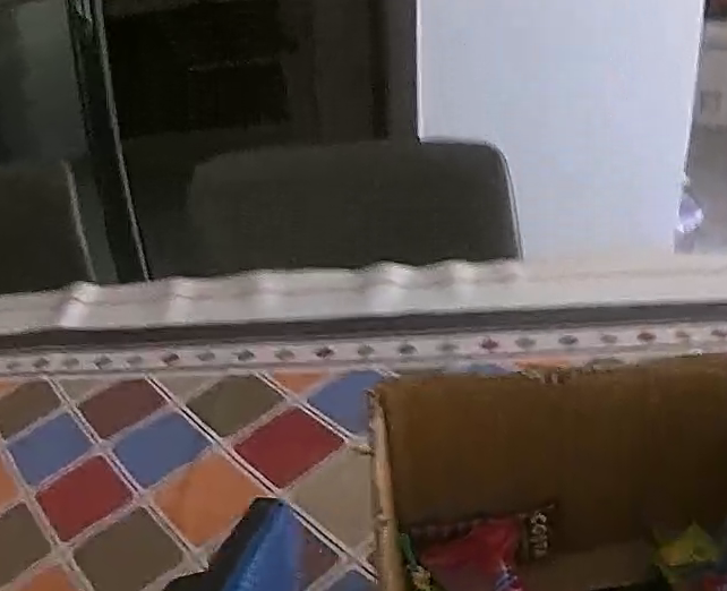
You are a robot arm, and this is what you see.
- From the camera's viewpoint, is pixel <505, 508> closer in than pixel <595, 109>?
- yes
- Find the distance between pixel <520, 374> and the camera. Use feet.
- 1.1 feet
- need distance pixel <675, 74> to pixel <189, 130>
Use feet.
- 8.4 feet
